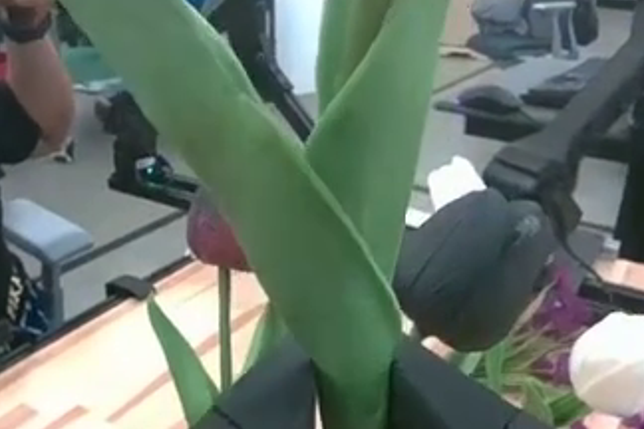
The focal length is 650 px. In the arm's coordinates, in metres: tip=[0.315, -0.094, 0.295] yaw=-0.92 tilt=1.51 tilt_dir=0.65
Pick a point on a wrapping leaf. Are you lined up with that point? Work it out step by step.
Wrapping leaf: at (356, 402)
Where the gripper would land if lowered straight down: (342, 350)
Gap right in the image ~ 0.001 m
Gap up in the image ~ -0.016 m
Image right, in the arm's axes = (cos(yaw), sin(yaw)) = (cos(-0.92), sin(-0.92)) = (0.606, -0.796)
Image up, in the arm's axes = (-sin(yaw), cos(yaw)) = (0.796, 0.606)
Move = gap right * image right + gap up * image up = 0.001 * (0.606, -0.796) + (-0.016) * (0.796, 0.606) = (-0.012, -0.010) m
Goal = tip + move = (0.315, -0.094) + (-0.012, -0.010) = (0.303, -0.104) m
Length of the move = sqrt((-0.012)**2 + (-0.010)**2) = 0.016 m
Lined up (within 0.02 m)? 0.016 < 0.02, so yes
